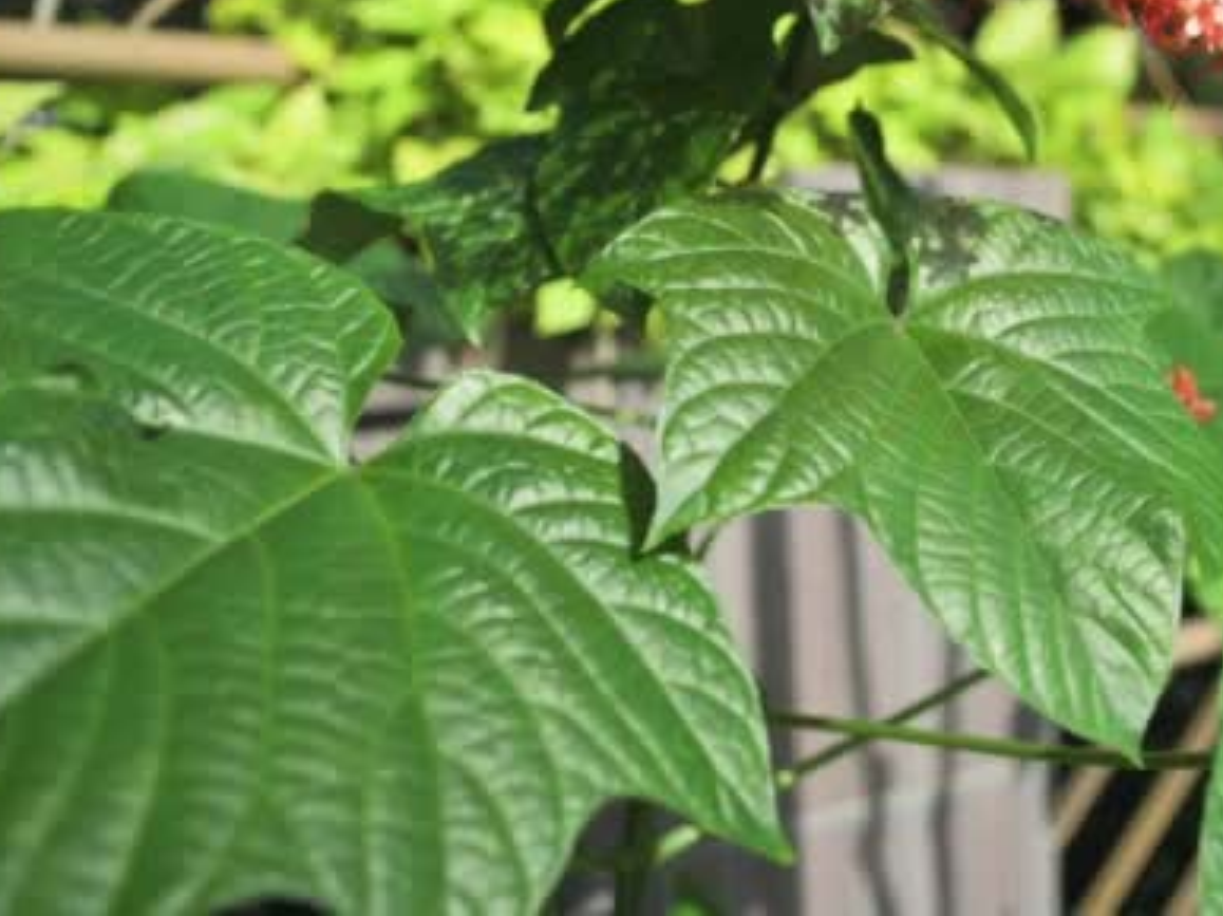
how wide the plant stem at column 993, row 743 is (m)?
0.007 m.
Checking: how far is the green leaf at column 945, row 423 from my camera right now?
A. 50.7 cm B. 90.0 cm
B
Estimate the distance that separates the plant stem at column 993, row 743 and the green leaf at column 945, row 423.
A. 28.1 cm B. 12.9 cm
B
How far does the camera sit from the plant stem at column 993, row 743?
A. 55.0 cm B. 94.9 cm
B
